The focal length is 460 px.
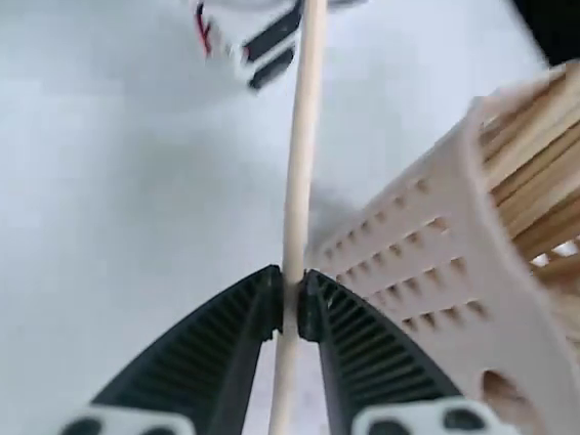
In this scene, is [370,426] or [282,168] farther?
[282,168]

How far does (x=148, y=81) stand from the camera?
0.294 metres

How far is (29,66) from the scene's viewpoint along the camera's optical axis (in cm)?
27.4

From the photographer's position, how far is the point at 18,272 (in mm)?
239

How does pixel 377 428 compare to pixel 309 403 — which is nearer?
pixel 377 428

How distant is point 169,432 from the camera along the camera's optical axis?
0.075 m

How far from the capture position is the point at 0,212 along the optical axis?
0.244 meters

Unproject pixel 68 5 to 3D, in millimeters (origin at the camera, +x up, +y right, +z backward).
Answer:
(132, -138, -294)

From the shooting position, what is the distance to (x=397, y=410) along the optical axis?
80mm

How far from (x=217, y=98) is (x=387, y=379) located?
24.9 centimetres

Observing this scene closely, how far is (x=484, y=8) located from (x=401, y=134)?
17.1cm

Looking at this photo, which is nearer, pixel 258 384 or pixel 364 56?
pixel 258 384

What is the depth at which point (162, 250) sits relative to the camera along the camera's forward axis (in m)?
0.262

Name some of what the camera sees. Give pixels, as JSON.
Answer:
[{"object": "single round wooden chopstick", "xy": [301, 149]}]

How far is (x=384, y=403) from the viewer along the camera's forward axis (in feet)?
0.274

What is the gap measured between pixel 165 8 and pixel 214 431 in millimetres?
302

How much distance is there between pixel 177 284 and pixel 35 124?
0.118m

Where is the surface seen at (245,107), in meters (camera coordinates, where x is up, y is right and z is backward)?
(0.073, -0.029, -0.306)
